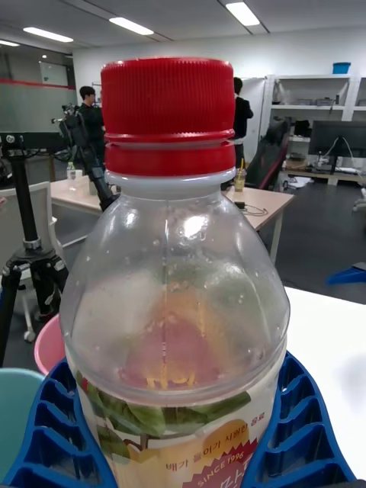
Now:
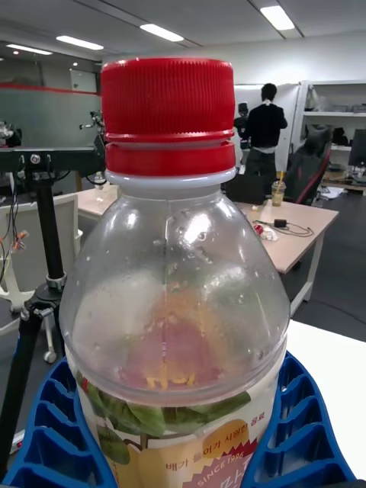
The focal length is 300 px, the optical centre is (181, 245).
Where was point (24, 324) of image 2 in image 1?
[6, 279]
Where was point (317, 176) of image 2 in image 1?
[277, 164]
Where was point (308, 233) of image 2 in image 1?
[263, 213]
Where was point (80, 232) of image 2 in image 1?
[54, 219]
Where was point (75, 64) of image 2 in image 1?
[44, 56]
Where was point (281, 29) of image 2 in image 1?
[248, 25]
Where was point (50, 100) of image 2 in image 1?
[20, 93]
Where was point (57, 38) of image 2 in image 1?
[25, 29]
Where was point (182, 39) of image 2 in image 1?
[152, 32]
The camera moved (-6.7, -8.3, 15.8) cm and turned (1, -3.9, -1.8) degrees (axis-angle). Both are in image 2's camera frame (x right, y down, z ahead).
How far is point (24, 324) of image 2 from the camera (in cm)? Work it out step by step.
In image 1: (6, 279)
Lens distortion: small
Without the rotation = (6, 279) rotated by (-1, 3.9, 1.8) degrees = (31, 278)
Disparity in y = 278 − 324 = -46 px
Pixels from centre = 278 − 245 = 33 px
Depth = (focal length × move down − pixels from centre × move ahead) ÷ disparity = (300 × (-8.3) − 33 × 15.8) ÷ (-46) = (-2490 − 521.4) ÷ (-46) = -3011.4 ÷ (-46) = 65.5 cm
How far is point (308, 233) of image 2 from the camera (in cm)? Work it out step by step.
In image 1: (263, 213)
Lens distortion: small
Without the rotation = (263, 213) rotated by (-1, 3.9, 1.8) degrees = (286, 221)
Disparity in x = 286 − 308 = -22 px
Pixels from centre = 286 − 181 = 105 px
Depth = (focal length × move right − pixels from centre × move ahead) ÷ disparity = (300 × (-6.7) − 105 × 15.8) ÷ (-22) = (-2010 − 1659) ÷ (-22) = -3669 ÷ (-22) = 166.8 cm
